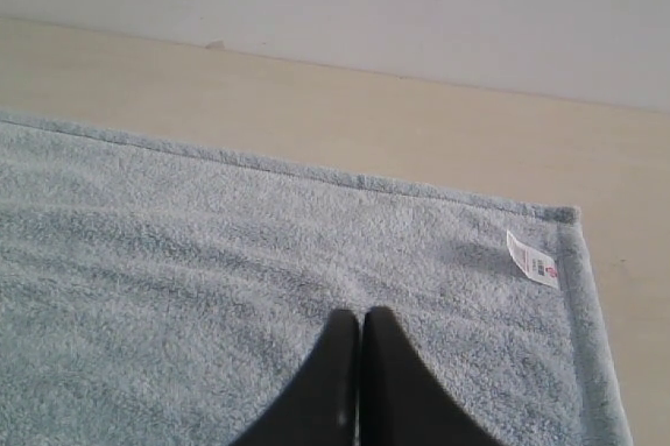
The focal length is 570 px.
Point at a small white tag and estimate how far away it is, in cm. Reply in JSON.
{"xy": [531, 259], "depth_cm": 41.9}
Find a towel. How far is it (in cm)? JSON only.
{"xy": [171, 256], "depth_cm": 38.4}
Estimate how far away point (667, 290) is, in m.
0.412
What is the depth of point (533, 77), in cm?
66.2
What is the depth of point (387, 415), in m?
0.079
